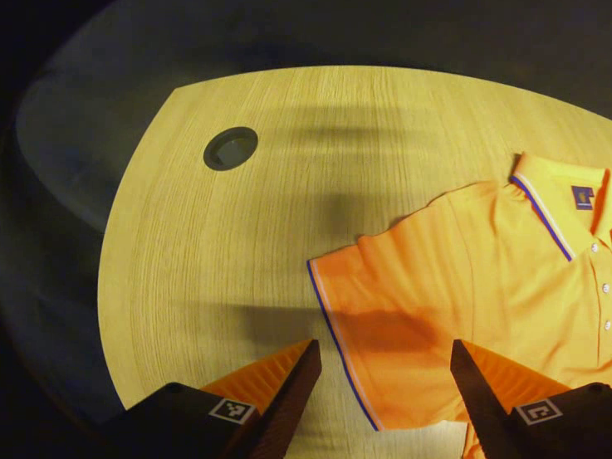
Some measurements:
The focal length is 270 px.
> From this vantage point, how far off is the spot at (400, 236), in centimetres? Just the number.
19.4
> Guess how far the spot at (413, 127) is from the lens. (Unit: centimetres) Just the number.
23.0
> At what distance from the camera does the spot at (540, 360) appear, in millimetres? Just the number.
126
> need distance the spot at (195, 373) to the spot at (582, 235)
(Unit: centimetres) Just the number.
39.5
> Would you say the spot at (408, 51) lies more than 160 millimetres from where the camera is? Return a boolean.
true
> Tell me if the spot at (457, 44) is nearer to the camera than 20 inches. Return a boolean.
true
